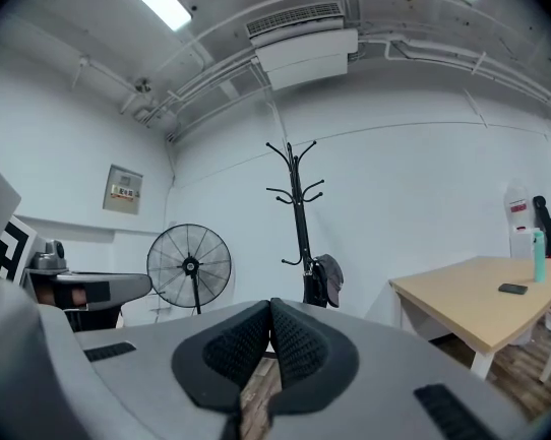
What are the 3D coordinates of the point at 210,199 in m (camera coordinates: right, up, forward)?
(-0.801, 0.256, 1.816)

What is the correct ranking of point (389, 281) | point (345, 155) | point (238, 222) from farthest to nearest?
point (238, 222), point (345, 155), point (389, 281)

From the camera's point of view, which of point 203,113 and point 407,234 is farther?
point 203,113

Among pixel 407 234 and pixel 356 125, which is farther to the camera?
pixel 356 125

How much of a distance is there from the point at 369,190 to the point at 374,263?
2.117ft

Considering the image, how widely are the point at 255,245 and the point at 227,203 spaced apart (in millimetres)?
603

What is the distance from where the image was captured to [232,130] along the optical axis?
1.885 meters

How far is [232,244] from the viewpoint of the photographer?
63.91 inches

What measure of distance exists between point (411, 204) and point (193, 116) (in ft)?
10.174

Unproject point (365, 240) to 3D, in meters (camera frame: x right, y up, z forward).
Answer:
(0.775, -0.172, 1.223)

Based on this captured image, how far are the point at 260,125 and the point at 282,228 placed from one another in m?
1.315

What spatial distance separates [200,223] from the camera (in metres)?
1.817

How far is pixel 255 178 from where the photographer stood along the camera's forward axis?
165.7 centimetres

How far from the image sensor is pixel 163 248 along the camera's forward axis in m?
1.229

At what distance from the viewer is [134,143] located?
5.151 feet

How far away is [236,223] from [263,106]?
1.588 meters

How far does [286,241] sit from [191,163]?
1.822 m

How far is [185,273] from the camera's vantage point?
1.306 metres

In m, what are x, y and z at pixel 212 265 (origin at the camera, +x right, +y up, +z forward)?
(-0.627, -0.461, 1.443)

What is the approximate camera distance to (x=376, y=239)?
119.4cm

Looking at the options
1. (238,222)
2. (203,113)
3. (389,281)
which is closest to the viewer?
(389,281)

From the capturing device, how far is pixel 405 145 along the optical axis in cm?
120.1

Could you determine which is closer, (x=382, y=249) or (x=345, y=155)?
(x=382, y=249)
